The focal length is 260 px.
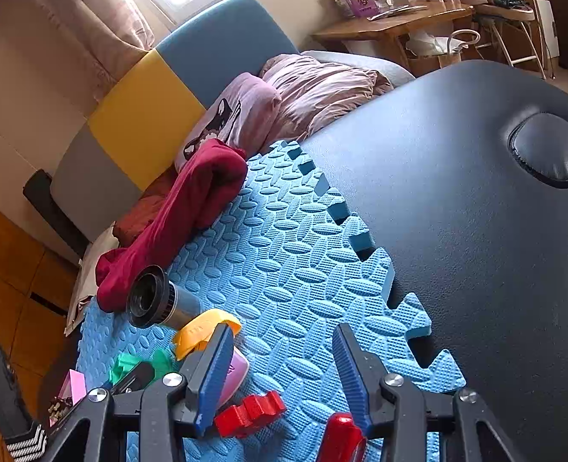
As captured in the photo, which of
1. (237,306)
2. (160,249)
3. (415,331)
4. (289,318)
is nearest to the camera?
(415,331)

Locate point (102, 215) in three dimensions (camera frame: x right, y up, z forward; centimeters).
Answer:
(-74.5, 8.5, 89.2)

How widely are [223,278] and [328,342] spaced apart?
0.447 feet

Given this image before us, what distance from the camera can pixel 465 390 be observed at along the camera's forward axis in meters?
0.058

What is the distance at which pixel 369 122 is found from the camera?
0.330 meters

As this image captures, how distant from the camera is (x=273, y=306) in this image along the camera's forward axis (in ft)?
0.693

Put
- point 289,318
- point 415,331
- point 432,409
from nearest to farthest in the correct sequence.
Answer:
point 432,409 < point 415,331 < point 289,318

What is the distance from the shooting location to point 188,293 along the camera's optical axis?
238 mm

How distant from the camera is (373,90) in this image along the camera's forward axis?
1.357 ft

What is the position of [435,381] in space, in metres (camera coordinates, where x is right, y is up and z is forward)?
(0.090, -0.086, 0.117)

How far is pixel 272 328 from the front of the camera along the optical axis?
7.79 inches

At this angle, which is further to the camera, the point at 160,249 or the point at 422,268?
the point at 160,249

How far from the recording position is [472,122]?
0.245 m

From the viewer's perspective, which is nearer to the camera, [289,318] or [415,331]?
[415,331]

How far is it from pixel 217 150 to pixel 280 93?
30.1 cm

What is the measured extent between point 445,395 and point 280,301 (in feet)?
0.528

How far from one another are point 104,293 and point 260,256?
0.865 feet

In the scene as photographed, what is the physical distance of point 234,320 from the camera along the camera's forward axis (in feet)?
0.658

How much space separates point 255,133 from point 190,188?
10.30 inches

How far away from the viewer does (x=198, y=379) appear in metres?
0.072

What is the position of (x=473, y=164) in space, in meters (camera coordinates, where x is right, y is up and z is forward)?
(0.192, 0.074, 0.210)

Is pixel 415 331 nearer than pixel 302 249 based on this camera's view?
Yes

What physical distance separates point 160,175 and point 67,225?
58.5 centimetres
